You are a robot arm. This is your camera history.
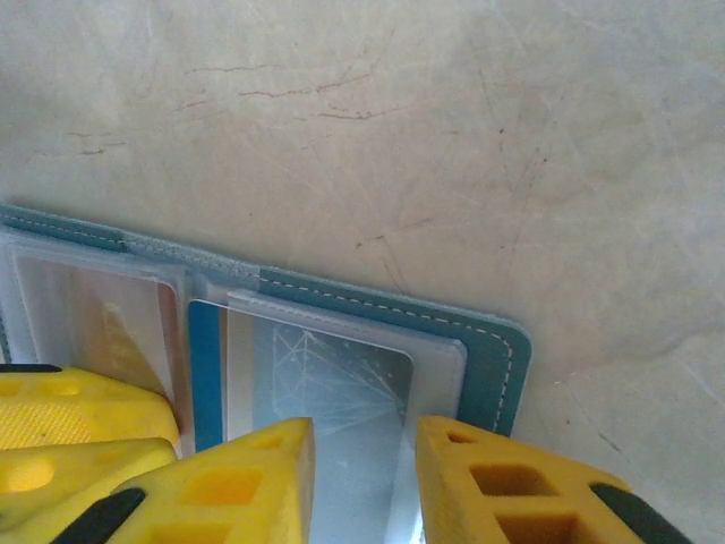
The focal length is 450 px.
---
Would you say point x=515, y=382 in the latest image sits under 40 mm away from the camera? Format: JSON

{"value": false}

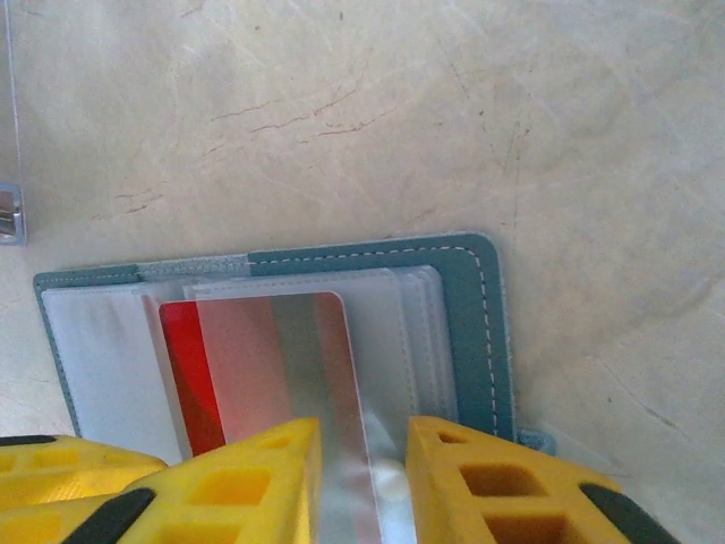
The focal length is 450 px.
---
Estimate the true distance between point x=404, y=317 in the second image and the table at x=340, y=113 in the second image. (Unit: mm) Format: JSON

{"value_mm": 44}

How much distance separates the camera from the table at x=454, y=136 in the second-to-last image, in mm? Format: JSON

{"value_mm": 79}

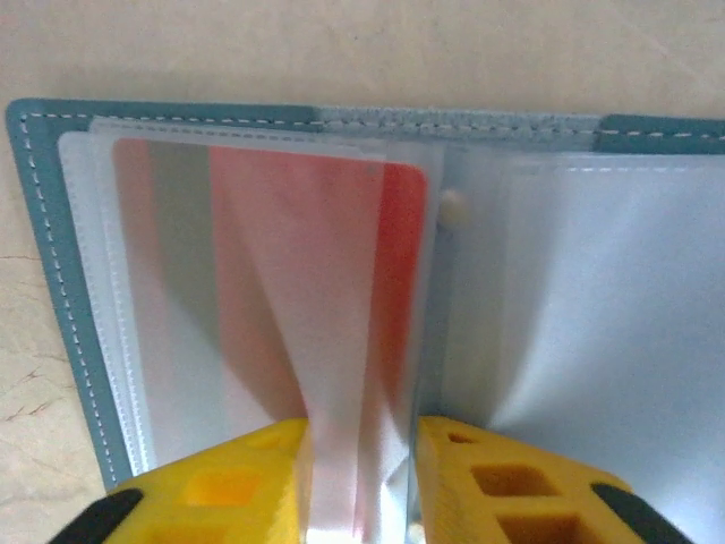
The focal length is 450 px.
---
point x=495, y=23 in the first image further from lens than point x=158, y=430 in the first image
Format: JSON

{"value": false}

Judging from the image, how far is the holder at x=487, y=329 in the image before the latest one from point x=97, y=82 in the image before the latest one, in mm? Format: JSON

{"value_mm": 125}

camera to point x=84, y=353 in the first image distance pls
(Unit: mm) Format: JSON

{"value_mm": 132}

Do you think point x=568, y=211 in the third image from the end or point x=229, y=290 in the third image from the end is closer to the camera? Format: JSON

{"value": "point x=568, y=211 in the third image from the end"}

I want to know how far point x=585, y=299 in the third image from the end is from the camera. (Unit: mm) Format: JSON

{"value_mm": 79}

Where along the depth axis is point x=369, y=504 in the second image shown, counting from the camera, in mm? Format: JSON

{"value_mm": 103}

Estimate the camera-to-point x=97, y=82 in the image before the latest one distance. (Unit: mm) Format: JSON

{"value_mm": 125}

